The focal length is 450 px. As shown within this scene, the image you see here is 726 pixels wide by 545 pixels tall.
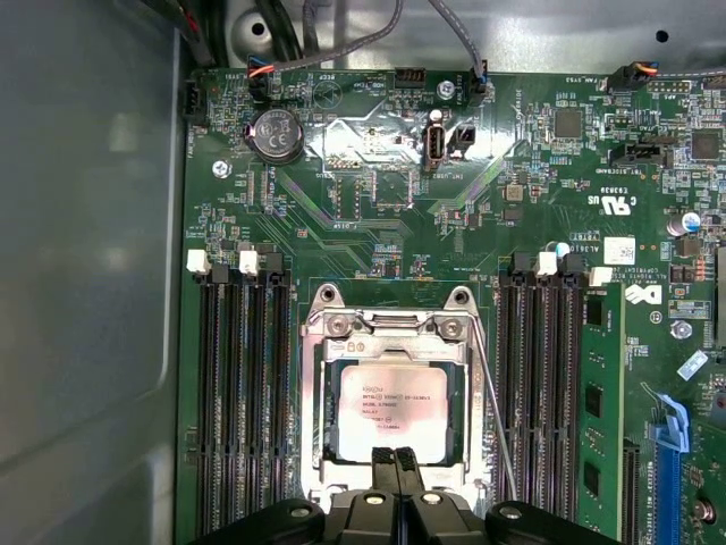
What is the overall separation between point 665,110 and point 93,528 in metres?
0.27

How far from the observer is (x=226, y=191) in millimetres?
191

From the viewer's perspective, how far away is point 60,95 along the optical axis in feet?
0.39

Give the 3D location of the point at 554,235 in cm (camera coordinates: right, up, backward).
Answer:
(8.1, 1.8, -18.9)

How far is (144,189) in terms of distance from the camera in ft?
0.54

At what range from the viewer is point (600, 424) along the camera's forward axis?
166mm

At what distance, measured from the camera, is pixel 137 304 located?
16.3cm

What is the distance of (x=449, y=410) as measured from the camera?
183mm

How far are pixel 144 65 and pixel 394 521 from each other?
16.9 centimetres

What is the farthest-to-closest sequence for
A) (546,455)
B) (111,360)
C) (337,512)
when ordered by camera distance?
1. (546,455)
2. (111,360)
3. (337,512)

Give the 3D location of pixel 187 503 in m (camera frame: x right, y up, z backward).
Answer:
(-0.074, -0.095, -0.188)

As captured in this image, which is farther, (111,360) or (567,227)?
(567,227)

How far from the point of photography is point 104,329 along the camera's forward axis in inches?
5.60

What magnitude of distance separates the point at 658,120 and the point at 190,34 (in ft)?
0.64

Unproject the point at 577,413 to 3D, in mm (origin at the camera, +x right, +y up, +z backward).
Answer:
(88, -55, -182)

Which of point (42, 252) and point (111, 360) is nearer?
point (42, 252)

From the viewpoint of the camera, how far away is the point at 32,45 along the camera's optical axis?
0.356 feet

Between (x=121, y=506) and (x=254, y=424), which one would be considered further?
(x=254, y=424)

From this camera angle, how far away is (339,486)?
0.18 meters

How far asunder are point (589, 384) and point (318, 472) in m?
0.11

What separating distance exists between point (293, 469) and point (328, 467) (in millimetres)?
17

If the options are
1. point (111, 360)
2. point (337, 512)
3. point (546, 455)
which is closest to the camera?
point (337, 512)

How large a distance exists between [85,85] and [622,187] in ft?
0.66
